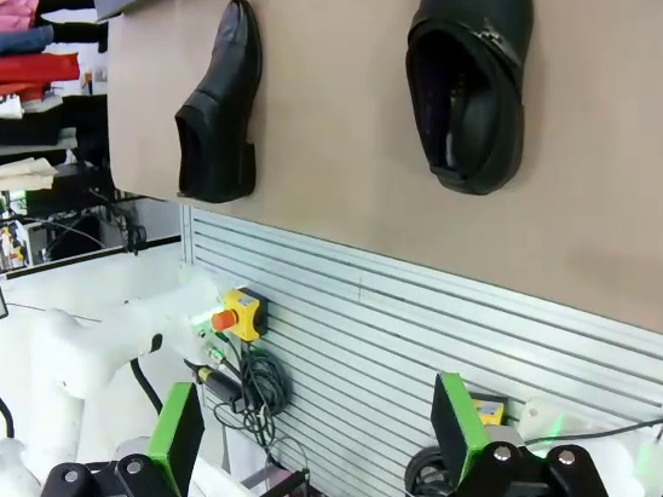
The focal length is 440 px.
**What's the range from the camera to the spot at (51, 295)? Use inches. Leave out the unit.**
38.8

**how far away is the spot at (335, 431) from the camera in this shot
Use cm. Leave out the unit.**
79.5

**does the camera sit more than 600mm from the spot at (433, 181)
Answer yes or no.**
no

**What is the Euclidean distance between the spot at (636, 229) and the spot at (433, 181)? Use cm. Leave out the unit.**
19.8

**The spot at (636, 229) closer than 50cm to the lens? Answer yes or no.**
yes

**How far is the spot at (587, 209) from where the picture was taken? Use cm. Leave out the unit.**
32.5

